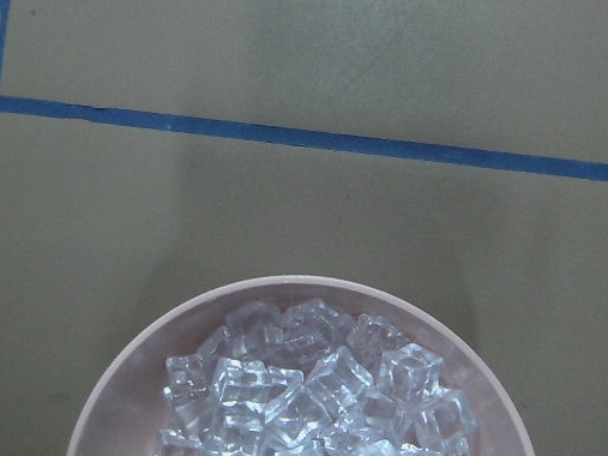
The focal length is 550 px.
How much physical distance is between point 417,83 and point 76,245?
0.23m

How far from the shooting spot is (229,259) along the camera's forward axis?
13.04 inches

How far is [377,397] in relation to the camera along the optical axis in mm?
274

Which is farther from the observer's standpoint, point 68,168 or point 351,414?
point 68,168

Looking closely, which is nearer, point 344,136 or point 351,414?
point 351,414

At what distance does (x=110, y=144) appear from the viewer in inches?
13.21

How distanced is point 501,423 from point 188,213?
20.3 cm

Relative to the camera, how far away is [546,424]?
32.2 cm

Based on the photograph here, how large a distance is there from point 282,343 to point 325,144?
0.399ft

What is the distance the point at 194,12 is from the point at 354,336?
8.41 inches

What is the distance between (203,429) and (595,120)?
27.9 cm

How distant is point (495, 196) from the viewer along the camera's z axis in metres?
0.33

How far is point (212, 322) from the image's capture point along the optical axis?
280 mm

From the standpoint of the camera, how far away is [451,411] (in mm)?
270

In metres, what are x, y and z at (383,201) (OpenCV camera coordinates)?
(0.047, -0.016, 0.329)

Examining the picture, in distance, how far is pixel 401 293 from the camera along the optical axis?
32.7 centimetres

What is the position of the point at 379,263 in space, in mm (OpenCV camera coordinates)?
(45, 21, 328)

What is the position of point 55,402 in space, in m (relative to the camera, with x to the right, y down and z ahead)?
(-0.151, 0.106, 0.333)

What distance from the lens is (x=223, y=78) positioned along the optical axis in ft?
1.09

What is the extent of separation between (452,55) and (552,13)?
62 mm

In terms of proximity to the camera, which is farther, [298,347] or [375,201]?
[375,201]
